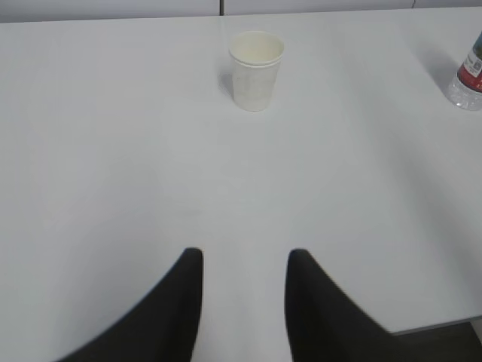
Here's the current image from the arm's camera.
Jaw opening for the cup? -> Approximately 0.055 m
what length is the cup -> Approximately 0.102 m
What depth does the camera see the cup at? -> Approximately 0.498 m
